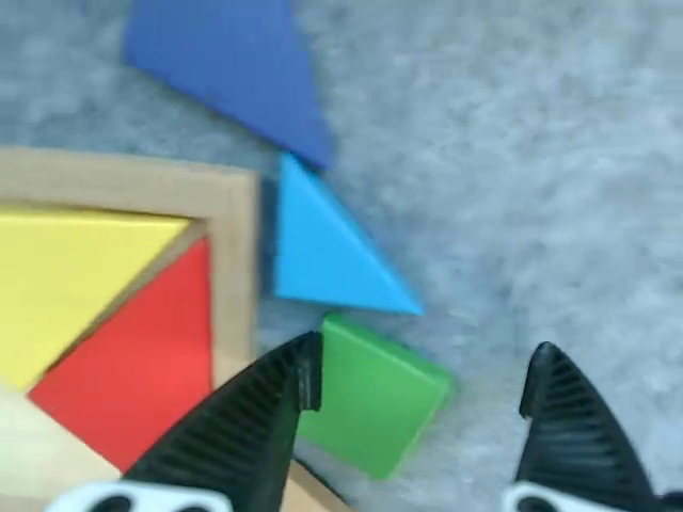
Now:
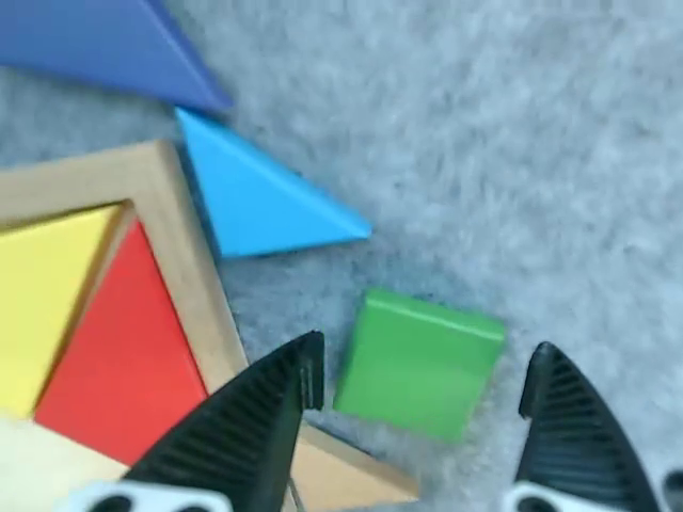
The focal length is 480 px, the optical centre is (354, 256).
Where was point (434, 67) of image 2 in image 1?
[525, 184]
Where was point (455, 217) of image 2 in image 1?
[495, 314]
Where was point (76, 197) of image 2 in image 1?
[153, 202]
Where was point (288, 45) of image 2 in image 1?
[403, 124]
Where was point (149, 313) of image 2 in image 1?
[184, 326]
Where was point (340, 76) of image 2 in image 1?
[440, 165]
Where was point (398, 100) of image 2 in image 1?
[483, 202]
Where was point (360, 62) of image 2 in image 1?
[461, 159]
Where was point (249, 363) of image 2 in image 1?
hidden
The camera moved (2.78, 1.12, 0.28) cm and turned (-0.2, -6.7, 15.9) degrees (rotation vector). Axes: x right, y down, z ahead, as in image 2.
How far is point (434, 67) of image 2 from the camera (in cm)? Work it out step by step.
Same point in image 1: (525, 184)
Lens distortion: small
Corrected for the turn = (525, 184) rotated by (0.2, 6.7, -15.9) degrees = (562, 125)
Shift in x = 562 − 434 = 128 px
Pixels from centre = 562 − 354 = 208 px
Depth = (focal length × move right − pixels from centre × move ahead) ÷ shift = (480 × 2.78 − 208 × 0.28) ÷ 128 = (1334.4 − 58.24) ÷ 128 = 1276.16 ÷ 128 = 10.0 cm
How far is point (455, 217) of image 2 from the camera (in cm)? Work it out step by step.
Same point in image 1: (495, 314)
Lens distortion: small
Corrected for the turn = (495, 314) rotated by (0.2, 6.7, -15.9) degrees = (569, 264)
Shift in x = 569 − 455 = 114 px
Pixels from centre = 569 − 354 = 215 px
Depth = (focal length × move right − pixels from centre × move ahead) ÷ shift = (480 × 2.78 − 215 × 0.28) ÷ 114 = (1334.4 − 60.2) ÷ 114 = 1274.2 ÷ 114 = 11.2 cm
